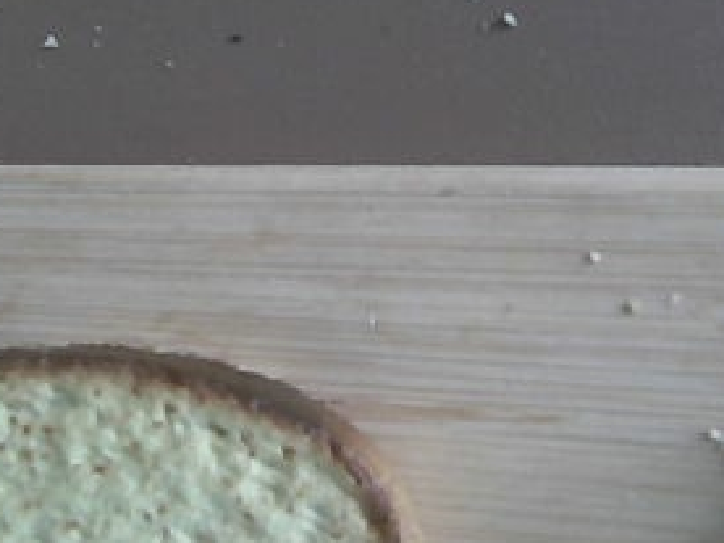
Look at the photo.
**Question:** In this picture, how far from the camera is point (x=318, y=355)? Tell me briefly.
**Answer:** 8 in.

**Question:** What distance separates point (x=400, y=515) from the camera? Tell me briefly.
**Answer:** Somewhere near 7 in.

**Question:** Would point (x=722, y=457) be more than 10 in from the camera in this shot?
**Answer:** No.

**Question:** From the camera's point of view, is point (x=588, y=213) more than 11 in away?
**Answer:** No.

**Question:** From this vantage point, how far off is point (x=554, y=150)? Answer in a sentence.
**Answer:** I'd say 8 in.

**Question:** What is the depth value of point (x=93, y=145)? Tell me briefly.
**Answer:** Approximately 9 in.

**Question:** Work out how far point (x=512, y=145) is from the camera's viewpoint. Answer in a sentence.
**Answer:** It's about 8 in away.

